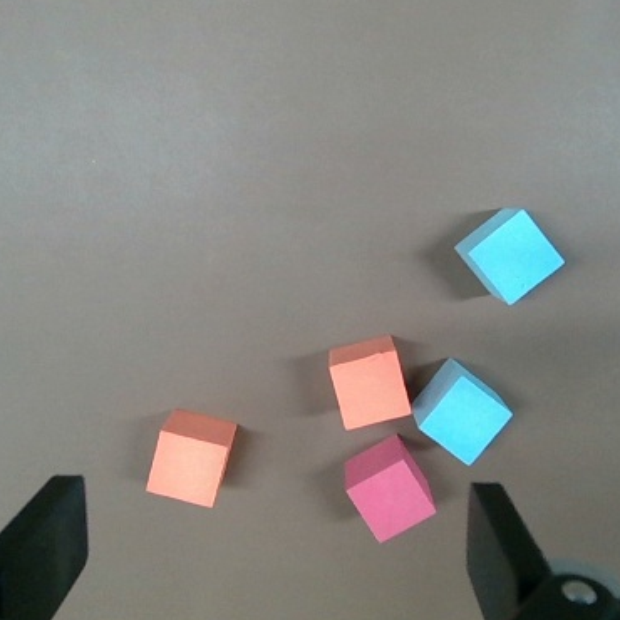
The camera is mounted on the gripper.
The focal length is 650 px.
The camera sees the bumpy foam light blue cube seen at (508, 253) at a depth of 546 mm.
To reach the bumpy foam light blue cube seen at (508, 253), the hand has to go right.
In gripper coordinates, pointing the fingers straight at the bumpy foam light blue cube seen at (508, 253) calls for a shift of 169 mm right and 42 mm up.
